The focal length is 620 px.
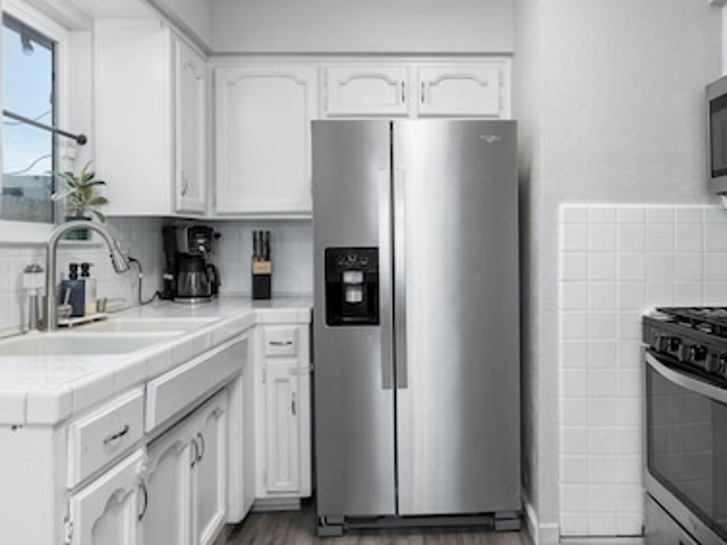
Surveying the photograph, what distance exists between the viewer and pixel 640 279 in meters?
2.29

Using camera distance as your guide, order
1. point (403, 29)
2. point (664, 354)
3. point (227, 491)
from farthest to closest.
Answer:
point (403, 29)
point (227, 491)
point (664, 354)

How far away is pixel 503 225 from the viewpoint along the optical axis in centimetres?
245

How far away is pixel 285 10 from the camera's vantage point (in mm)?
3049

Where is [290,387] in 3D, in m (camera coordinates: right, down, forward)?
(-0.30, 0.49, 2.73)

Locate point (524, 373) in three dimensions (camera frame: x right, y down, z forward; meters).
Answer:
(0.71, 0.44, 2.64)

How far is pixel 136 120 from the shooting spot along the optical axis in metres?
2.69

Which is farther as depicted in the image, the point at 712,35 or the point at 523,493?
the point at 523,493

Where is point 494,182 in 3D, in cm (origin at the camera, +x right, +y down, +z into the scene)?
(53, -36, 244)

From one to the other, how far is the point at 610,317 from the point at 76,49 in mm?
2422

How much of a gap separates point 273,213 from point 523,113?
131 cm

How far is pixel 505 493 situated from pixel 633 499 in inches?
19.5

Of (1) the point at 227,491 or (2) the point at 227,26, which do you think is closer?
(1) the point at 227,491

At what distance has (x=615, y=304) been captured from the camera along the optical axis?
231 centimetres

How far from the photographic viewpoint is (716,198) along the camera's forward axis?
227cm

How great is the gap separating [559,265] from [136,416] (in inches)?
61.2

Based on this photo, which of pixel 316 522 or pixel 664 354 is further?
pixel 316 522

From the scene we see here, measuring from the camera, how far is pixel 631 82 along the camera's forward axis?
2.29 m

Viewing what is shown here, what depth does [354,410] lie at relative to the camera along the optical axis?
2.53 meters

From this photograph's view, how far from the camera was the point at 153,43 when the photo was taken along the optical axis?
8.74 feet

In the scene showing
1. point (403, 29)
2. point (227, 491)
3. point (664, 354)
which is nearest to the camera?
point (664, 354)

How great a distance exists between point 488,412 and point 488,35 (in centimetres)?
180

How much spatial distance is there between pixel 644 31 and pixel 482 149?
0.78m
